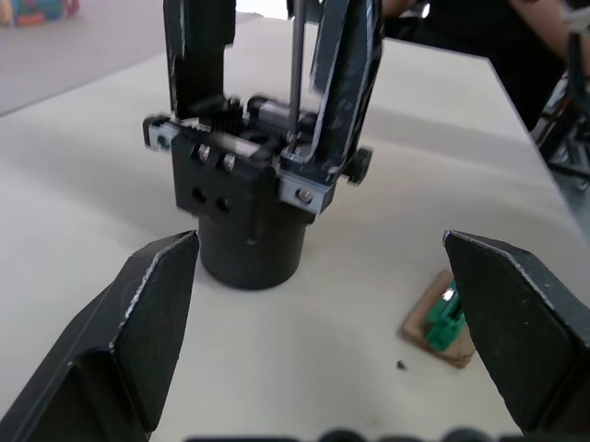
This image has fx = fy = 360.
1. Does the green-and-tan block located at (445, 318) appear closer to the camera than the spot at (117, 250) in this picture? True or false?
True
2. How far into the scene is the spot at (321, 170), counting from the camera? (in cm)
The depth is 11.8 cm.
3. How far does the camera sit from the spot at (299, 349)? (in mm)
The spot at (299, 349) sits about 139 mm away.
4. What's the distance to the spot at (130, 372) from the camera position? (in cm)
Somewhere near 6.0 cm.
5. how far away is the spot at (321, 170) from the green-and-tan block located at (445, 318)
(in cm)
My estimate is 8.0 cm.
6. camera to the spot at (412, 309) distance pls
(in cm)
The camera is 16.2 cm from the spot at (412, 309).
